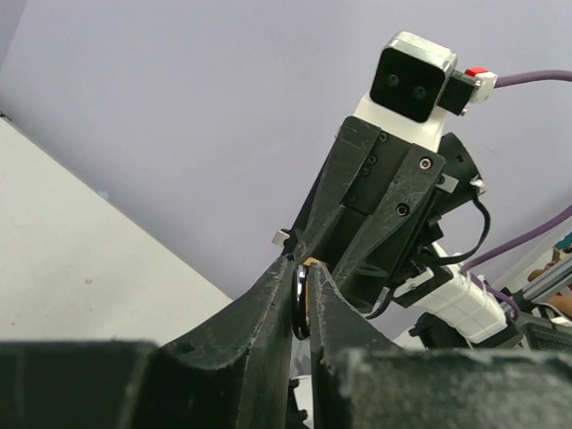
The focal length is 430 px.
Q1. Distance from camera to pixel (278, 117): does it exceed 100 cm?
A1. No

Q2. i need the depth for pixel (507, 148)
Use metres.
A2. Around 0.731 m

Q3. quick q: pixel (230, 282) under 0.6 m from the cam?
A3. No

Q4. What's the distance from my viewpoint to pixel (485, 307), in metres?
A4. Around 0.466 m

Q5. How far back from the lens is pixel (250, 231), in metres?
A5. Around 0.876 m

